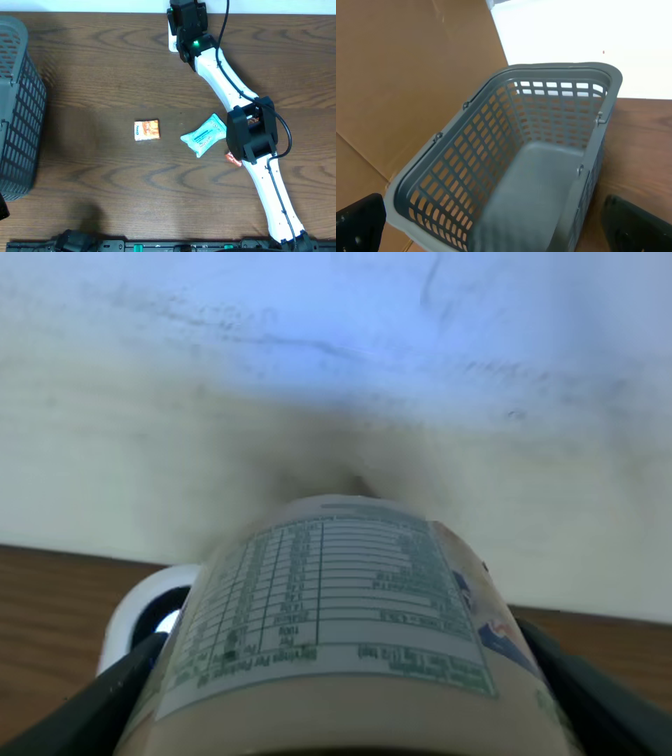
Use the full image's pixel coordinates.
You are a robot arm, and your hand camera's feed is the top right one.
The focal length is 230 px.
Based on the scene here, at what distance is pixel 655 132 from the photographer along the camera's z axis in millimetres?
635

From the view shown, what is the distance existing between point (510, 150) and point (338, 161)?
0.413m

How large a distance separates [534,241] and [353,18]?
58.1 centimetres

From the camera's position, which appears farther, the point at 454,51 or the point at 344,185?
the point at 454,51

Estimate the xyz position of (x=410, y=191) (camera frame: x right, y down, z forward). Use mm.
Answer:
(-162, 113, 383)

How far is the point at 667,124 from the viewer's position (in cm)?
63.8

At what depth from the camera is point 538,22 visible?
2.360 ft

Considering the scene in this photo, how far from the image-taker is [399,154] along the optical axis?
52.9 cm

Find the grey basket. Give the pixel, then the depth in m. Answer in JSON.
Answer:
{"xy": [468, 161], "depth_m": 0.508}

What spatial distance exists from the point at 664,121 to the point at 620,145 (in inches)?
5.58

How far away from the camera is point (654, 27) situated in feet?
1.940

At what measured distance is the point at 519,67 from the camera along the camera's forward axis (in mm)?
539

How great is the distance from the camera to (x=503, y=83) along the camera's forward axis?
0.563 m

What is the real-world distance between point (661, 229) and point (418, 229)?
0.990ft

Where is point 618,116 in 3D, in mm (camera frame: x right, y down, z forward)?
(349, -29, 716)

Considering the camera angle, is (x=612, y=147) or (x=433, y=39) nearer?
(x=433, y=39)

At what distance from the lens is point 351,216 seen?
0.073m

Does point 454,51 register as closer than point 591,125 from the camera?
No
